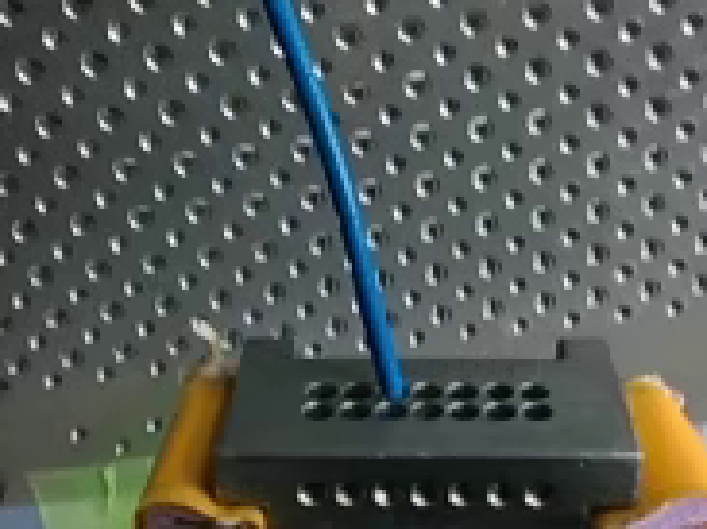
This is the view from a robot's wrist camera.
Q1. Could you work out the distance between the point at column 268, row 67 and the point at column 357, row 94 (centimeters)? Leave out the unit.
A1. 3.1

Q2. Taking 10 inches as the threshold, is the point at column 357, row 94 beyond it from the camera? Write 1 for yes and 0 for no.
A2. 1

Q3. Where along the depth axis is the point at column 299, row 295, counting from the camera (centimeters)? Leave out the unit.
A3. 43.0

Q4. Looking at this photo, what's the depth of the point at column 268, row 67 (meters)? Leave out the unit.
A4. 0.372

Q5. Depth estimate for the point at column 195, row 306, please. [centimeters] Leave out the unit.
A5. 43.2

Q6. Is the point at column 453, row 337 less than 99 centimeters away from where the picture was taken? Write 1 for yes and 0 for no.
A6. 1

